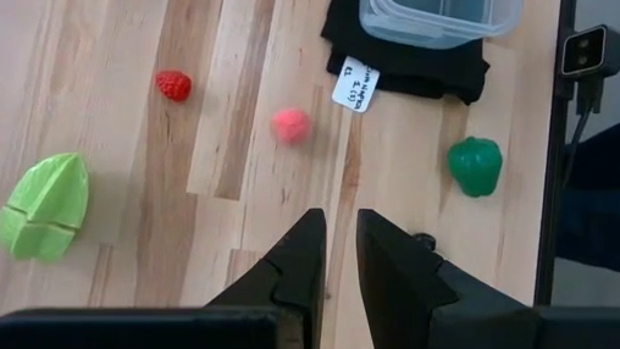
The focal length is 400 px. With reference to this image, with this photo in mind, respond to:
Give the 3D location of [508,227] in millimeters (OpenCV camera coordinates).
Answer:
(207, 55, 411)

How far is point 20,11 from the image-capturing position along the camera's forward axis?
0.973ft

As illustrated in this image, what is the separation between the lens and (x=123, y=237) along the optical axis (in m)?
0.312

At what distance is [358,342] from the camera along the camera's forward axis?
0.363 metres

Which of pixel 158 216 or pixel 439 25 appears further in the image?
pixel 158 216

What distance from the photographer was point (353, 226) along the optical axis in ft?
1.198

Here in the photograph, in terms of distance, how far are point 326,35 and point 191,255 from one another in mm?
226

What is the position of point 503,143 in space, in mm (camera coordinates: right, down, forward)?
(203, -33, 411)

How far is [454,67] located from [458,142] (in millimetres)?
75

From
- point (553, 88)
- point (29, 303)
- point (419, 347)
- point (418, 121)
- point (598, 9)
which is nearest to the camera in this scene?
point (419, 347)

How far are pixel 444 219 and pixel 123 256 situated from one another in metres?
0.291

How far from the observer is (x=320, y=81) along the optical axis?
1.186ft

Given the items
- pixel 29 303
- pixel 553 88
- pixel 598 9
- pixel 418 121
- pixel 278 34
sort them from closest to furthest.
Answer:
pixel 29 303, pixel 278 34, pixel 418 121, pixel 553 88, pixel 598 9

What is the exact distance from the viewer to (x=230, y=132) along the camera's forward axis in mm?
337

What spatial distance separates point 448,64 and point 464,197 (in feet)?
0.434

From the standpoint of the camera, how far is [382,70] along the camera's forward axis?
36.1cm

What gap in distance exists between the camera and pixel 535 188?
1.381 feet

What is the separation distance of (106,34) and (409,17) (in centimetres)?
23.9

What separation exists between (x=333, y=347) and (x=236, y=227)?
139 millimetres

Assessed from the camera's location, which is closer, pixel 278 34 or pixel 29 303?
pixel 29 303

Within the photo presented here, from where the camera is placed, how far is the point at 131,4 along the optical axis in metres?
0.319

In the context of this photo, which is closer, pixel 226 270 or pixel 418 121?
pixel 226 270

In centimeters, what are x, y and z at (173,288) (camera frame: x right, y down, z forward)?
(-10.9, 9.2, 32.1)
